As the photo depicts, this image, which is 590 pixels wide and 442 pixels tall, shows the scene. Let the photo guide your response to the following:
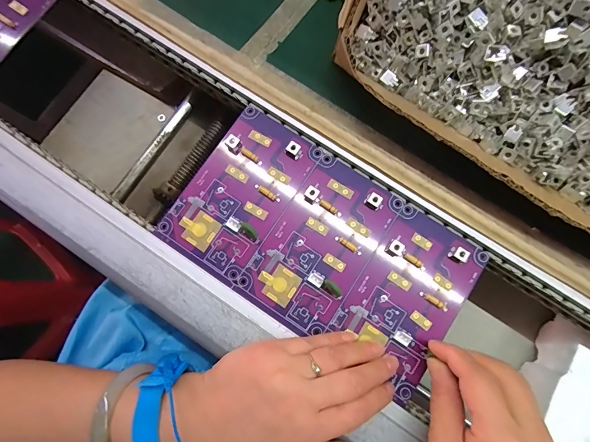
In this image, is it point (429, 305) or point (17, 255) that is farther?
point (17, 255)

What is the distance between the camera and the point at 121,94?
0.441 metres

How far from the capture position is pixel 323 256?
0.295 metres

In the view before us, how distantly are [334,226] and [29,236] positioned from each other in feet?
3.563

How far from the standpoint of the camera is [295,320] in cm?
28.5

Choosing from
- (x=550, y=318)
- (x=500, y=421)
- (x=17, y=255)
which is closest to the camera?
(x=500, y=421)

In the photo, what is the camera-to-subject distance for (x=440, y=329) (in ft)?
0.933

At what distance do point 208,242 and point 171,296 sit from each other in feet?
0.173

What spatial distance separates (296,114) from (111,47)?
30.0cm

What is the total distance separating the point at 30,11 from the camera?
1.159 ft

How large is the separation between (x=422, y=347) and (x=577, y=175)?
17.3cm

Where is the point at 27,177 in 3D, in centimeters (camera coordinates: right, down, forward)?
(-23.6, -3.8, 30.5)

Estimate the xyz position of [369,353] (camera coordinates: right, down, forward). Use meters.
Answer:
(0.057, 0.103, 0.268)

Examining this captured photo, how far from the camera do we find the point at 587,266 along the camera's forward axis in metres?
0.278

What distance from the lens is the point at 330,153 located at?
1.033ft

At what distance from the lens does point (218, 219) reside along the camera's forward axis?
0.301 m

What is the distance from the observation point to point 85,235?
0.288 m

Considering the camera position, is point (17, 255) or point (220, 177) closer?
point (220, 177)

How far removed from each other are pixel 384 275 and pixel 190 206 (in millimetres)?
178

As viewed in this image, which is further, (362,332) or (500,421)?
(362,332)

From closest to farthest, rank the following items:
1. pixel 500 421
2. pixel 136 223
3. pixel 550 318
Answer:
pixel 500 421
pixel 136 223
pixel 550 318

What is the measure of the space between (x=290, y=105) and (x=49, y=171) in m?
0.225

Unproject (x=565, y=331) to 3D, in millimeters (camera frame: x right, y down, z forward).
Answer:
(280, 114, 357)
